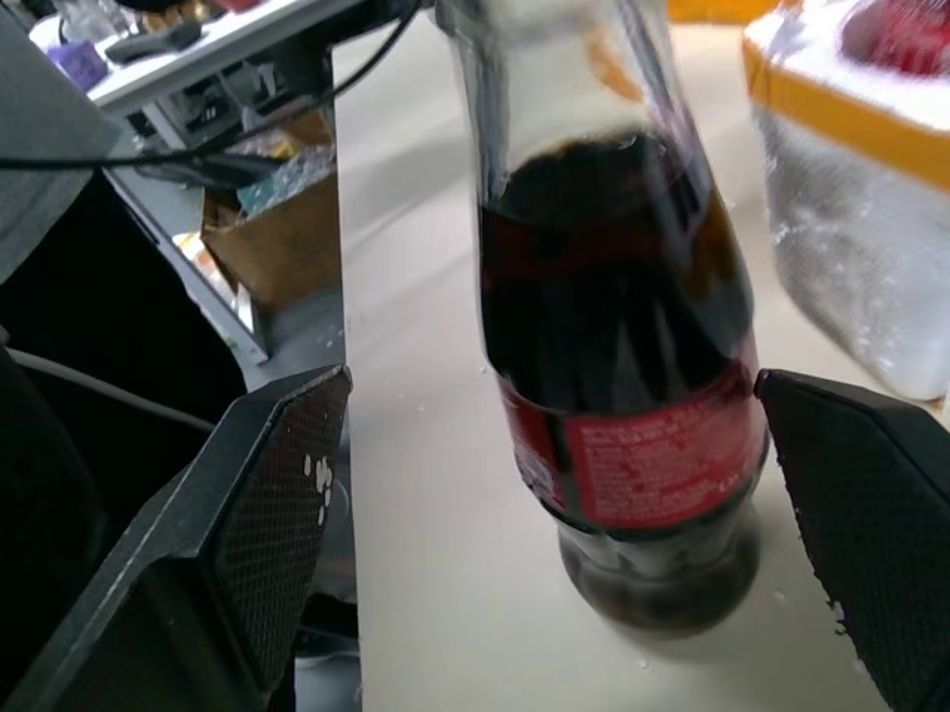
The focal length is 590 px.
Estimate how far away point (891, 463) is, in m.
0.07
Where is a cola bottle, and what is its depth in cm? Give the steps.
Position in the image: (569, 337)
Edge pixels: (482, 328), (750, 294)
Size in pixels = √((750 - 482)² + (328 - 294)²) = 270 px
Physical size ≈ 4.9 cm
Distance = focal length · physical size / size in pixels = 590 · 4.9 / 270 = 10.7 cm
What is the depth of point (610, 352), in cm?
9.7
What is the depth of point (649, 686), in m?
0.16
